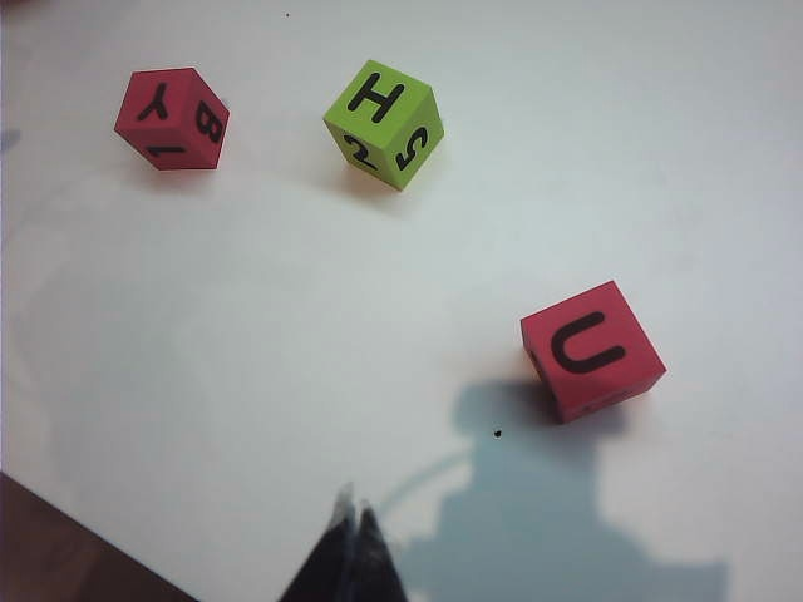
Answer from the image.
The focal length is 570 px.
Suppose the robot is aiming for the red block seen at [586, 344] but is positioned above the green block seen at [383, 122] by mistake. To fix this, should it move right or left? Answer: right
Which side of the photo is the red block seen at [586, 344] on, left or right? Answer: right
